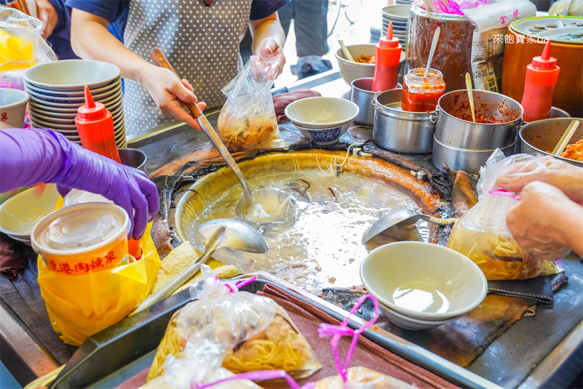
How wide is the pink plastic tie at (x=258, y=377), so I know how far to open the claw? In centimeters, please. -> 0.9 centimeters.
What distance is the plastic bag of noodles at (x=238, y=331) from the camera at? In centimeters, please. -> 54.0 centimeters.
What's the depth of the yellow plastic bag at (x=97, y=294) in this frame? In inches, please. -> 21.8 inches.
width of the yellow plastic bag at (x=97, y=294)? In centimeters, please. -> 12.8 centimeters.
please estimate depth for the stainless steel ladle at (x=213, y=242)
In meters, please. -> 0.753 meters.
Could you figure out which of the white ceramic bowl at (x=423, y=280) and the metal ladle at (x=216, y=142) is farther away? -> The metal ladle.
